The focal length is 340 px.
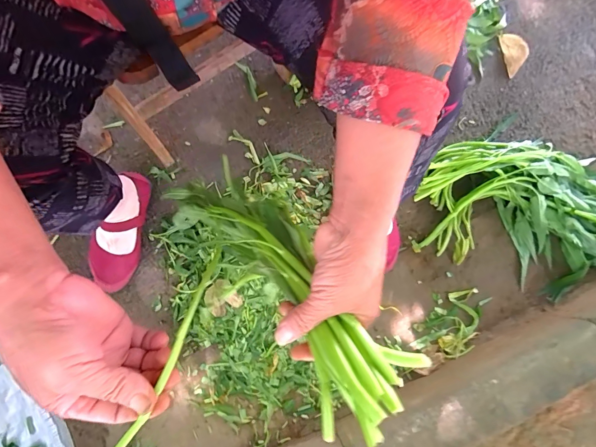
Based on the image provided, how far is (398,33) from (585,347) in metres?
0.649

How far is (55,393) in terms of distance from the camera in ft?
0.685

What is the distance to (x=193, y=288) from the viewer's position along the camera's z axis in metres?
0.673

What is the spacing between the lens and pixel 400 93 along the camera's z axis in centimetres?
23.8

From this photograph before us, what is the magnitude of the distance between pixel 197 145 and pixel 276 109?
7.40 inches

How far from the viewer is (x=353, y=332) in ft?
0.839

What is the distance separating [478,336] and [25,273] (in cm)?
75.4

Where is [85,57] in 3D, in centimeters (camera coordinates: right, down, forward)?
(-21.3, -16.6, 34.4)

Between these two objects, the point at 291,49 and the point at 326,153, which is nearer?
the point at 291,49

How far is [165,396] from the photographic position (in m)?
0.240

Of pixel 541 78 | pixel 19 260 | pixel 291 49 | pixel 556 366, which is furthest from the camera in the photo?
pixel 541 78

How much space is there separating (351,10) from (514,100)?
2.421 ft

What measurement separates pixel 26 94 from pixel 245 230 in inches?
8.99

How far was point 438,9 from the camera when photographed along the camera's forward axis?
225 mm

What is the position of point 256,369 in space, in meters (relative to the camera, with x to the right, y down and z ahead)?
(-0.082, 0.291, 0.653)

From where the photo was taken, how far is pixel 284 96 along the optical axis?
29.82 inches

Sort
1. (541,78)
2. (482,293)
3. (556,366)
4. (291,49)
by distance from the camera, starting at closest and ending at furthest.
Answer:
1. (291,49)
2. (556,366)
3. (482,293)
4. (541,78)

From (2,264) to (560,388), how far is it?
769 millimetres

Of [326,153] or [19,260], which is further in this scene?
[326,153]

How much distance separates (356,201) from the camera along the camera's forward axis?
257 millimetres

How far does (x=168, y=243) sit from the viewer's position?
2.238 feet

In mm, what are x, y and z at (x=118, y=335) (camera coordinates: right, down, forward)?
(-147, 92, 270)

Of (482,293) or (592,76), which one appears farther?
(592,76)
